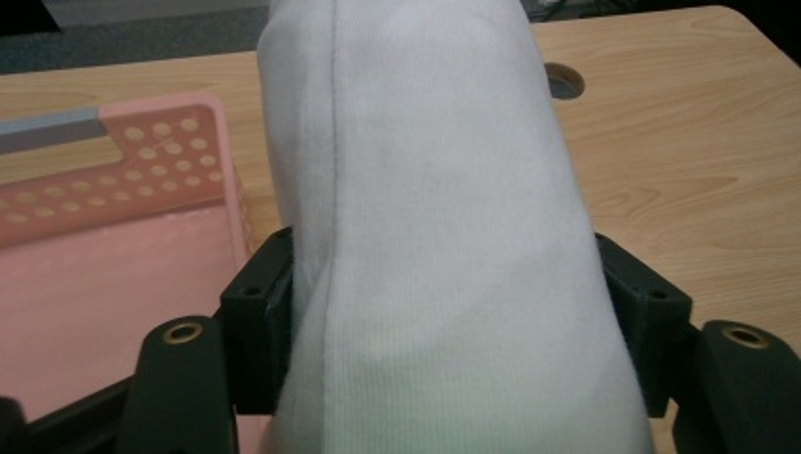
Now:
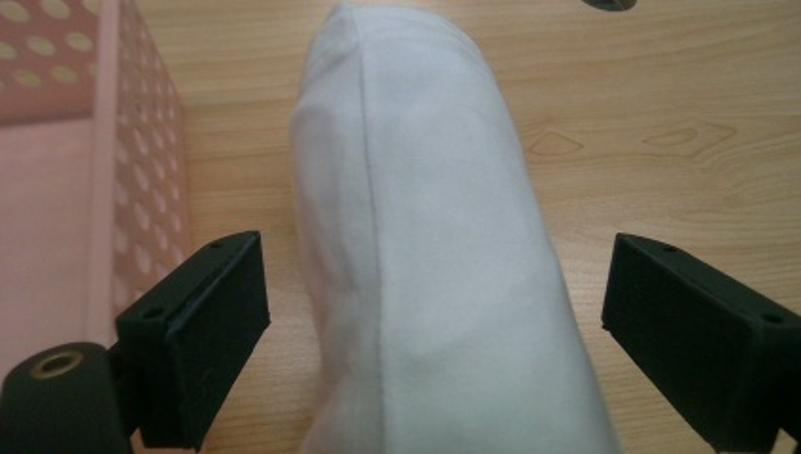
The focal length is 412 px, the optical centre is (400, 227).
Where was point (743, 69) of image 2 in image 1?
[666, 142]
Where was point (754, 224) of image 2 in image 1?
[672, 266]
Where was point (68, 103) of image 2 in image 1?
[170, 203]
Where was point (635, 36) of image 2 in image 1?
[583, 120]
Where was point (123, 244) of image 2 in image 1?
hidden
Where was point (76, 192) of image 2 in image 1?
[180, 268]
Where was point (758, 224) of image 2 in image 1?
[674, 266]
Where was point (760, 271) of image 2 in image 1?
hidden
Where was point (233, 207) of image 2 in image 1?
hidden
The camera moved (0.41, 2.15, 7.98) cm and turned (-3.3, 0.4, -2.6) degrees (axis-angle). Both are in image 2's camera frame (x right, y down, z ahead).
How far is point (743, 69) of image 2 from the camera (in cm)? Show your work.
Same point in image 1: (666, 142)
Lens distortion: small
Corrected for the turn = (666, 142) rotated by (3.3, -0.4, 2.6) degrees = (669, 130)
Disparity in x = 669 − 743 = -74 px
Pixels from centre = 669 − 400 = 269 px
Depth = (focal length × move right − pixels from centre × move ahead) ÷ disparity = (412 × 0.41 − 269 × 7.98) ÷ (-74) = (168.92 − 2146.62) ÷ (-74) = -1977.7 ÷ (-74) = 26.7 cm
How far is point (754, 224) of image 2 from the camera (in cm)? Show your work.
Same point in image 1: (672, 266)
Lens distortion: small
Corrected for the turn = (672, 266) rotated by (3.3, -0.4, 2.6) degrees = (665, 254)
Disparity in x = 665 − 754 = -89 px
Pixels from centre = 665 − 400 = 265 px
Depth = (focal length × move right − pixels from centre × move ahead) ÷ disparity = (412 × 0.41 − 265 × 7.98) ÷ (-89) = (168.92 − 2114.7) ÷ (-89) = -1945.78 ÷ (-89) = 21.9 cm
